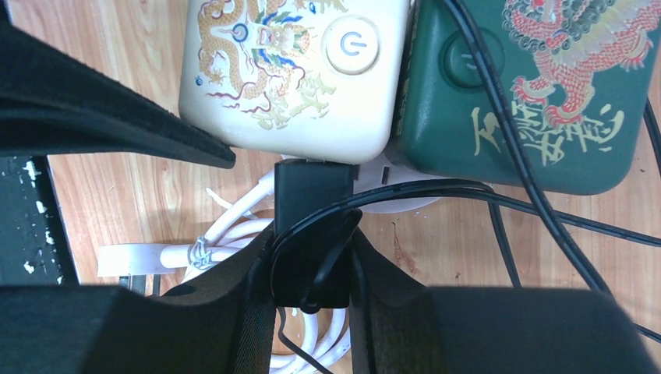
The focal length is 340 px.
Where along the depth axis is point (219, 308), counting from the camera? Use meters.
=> Somewhere near 0.068 meters.
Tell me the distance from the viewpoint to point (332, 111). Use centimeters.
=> 8.4 centimeters.
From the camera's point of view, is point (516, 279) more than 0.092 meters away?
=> yes
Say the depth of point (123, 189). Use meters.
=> Depth: 0.196 meters.
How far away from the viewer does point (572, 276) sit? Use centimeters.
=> It's roughly 17.3 centimeters from the lens.
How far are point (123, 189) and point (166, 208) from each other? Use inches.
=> ~1.1 inches
